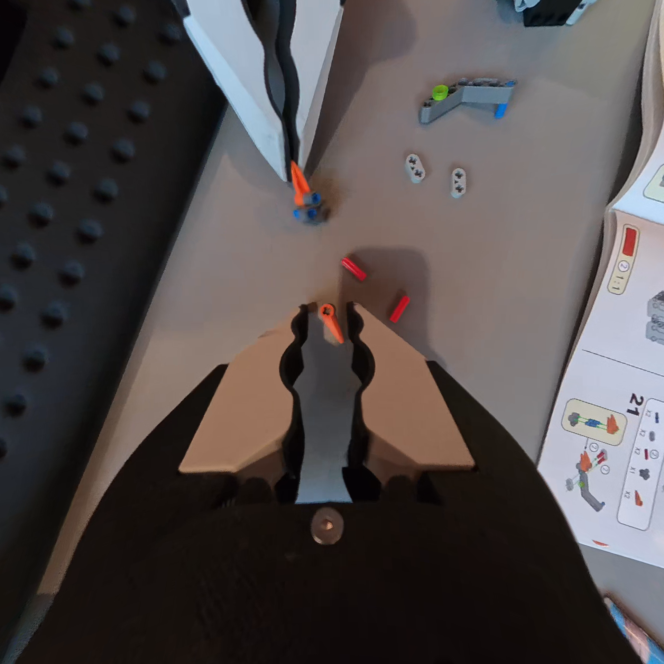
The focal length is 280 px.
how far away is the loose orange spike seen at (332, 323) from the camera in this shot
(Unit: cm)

15.1

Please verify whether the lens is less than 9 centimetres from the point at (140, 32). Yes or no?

no

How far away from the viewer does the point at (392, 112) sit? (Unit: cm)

16.3

